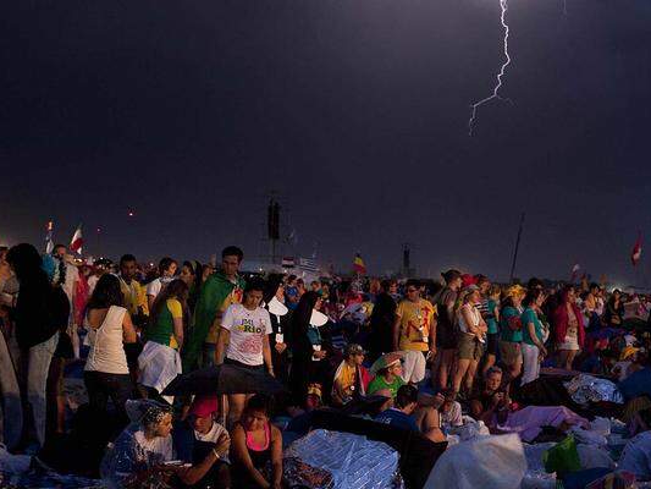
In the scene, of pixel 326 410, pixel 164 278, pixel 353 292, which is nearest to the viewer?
pixel 326 410

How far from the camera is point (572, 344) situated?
521 inches

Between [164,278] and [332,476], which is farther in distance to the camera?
[164,278]

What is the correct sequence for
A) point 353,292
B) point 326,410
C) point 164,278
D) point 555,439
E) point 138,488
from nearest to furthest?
1. point 138,488
2. point 326,410
3. point 555,439
4. point 164,278
5. point 353,292

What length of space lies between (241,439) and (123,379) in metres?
1.87

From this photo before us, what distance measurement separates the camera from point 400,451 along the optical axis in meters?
6.35

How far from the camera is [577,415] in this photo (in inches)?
377

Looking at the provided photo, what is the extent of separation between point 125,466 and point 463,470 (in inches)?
116

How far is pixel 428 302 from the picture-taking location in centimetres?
1064

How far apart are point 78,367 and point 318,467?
7346 mm

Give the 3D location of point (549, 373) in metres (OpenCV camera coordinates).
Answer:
(3.48, 2.01, 12.00)

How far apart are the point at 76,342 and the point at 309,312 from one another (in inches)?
164

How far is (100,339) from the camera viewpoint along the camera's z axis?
7102 mm

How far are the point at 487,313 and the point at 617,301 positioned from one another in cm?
788

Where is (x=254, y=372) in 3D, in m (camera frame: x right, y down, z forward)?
(-0.62, 1.11, 6.75)

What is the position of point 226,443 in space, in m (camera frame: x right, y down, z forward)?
(-0.75, 1.50, 5.86)

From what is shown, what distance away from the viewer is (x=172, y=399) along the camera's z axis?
894cm

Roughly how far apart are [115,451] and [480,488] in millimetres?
3119

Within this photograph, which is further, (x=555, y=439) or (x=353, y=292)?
(x=353, y=292)

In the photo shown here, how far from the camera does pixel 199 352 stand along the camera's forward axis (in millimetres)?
8498

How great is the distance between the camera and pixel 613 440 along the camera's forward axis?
28.7 feet

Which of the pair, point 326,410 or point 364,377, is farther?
point 364,377

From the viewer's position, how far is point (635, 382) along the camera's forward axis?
33.8ft
